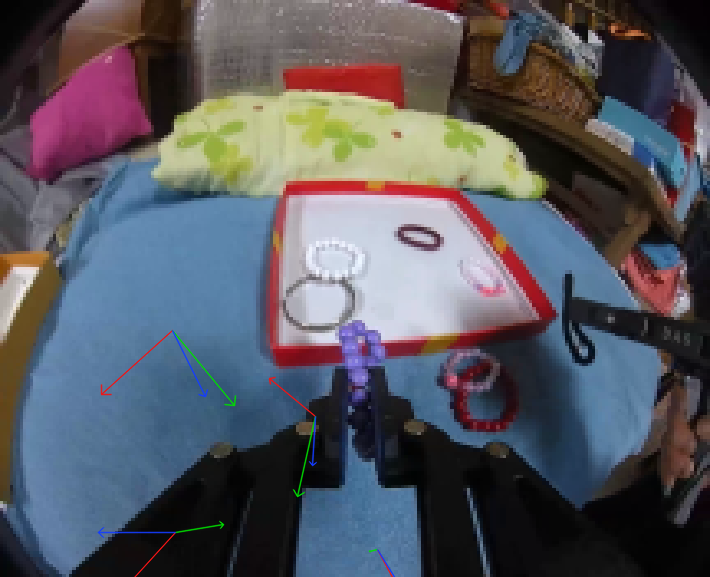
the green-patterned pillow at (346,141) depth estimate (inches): 15
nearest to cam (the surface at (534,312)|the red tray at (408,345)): red tray at (408,345)
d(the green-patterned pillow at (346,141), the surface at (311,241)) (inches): 8
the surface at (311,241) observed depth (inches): 12
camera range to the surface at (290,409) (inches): 7
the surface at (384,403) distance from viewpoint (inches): 4
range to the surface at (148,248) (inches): 11
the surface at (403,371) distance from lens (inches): 8
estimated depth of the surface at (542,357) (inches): 9
